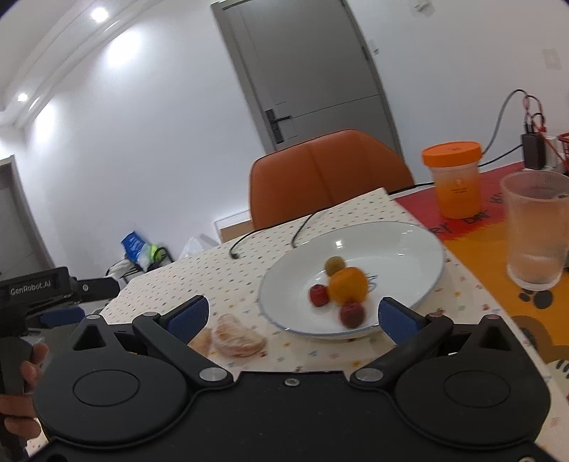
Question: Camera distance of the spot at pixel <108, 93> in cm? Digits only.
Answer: 153

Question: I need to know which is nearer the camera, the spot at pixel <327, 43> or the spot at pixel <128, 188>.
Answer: spot at pixel <327, 43>

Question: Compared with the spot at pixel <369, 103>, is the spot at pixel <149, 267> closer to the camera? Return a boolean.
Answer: False

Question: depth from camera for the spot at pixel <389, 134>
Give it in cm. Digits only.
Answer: 166

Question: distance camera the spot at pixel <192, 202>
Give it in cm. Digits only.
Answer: 186

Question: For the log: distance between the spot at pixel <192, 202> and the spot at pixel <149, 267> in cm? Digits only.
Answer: 62

